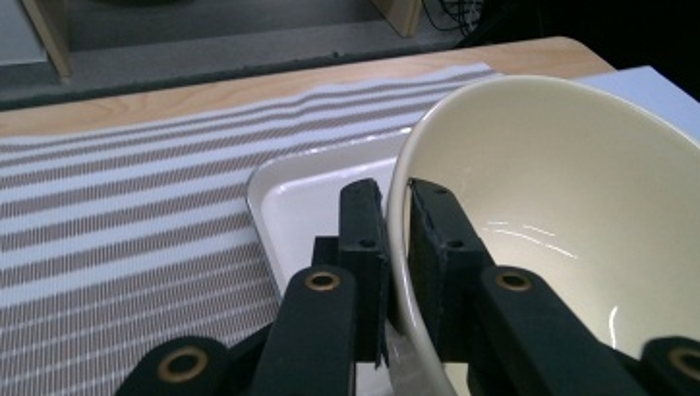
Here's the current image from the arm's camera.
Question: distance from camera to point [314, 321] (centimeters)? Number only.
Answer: 6

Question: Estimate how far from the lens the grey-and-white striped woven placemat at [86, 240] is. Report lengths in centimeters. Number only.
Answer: 23

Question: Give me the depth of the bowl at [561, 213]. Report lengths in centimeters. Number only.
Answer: 17

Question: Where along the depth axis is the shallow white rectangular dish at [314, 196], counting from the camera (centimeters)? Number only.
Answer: 27

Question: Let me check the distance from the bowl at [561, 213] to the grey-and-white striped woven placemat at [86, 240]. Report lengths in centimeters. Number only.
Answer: 24

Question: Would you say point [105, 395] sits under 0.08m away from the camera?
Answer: no

